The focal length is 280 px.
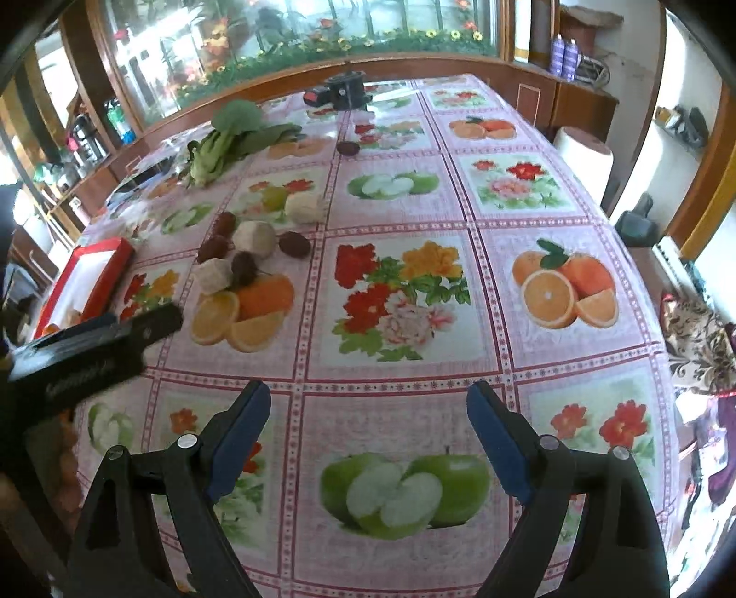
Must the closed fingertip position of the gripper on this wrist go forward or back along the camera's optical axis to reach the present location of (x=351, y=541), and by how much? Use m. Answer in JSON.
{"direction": "back", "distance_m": 0.021}

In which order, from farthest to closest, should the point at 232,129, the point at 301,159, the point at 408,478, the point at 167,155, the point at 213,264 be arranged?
the point at 167,155 → the point at 232,129 → the point at 301,159 → the point at 213,264 → the point at 408,478

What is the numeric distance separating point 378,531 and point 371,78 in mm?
1297

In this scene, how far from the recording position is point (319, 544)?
10.8cm

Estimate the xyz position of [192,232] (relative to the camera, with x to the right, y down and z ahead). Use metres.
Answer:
(-0.183, -0.078, 0.253)

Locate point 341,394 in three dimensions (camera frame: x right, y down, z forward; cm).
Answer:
(-1.4, 4.9, 15.4)

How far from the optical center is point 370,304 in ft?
0.596

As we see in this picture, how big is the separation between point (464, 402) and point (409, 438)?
0.116 feet

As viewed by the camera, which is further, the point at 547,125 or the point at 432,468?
the point at 547,125

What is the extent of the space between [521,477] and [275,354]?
15.1 cm

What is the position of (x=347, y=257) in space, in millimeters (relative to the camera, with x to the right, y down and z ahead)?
(-13, -36, 205)

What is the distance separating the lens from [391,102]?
1.219 feet

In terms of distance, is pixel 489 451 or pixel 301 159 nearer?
pixel 489 451

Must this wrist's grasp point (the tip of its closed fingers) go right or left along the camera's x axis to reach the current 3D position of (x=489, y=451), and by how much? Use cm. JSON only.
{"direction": "right", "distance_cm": 4.3}

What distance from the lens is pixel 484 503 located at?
0.109 metres

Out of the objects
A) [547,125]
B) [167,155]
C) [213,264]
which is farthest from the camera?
[547,125]

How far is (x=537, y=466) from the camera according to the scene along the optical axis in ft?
0.197

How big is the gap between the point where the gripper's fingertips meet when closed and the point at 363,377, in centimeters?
2.8

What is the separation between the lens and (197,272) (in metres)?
0.189

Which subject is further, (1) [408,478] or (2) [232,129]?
(2) [232,129]

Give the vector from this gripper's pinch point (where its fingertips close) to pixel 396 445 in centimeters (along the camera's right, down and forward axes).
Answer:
(1.5, 3.6, 0.5)

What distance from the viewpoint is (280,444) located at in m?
0.141

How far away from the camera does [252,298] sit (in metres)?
0.197

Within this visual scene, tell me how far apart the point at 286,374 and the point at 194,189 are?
30.7 centimetres

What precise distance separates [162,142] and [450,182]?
2.432ft

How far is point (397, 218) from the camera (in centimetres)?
22.0

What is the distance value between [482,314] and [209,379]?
0.184m
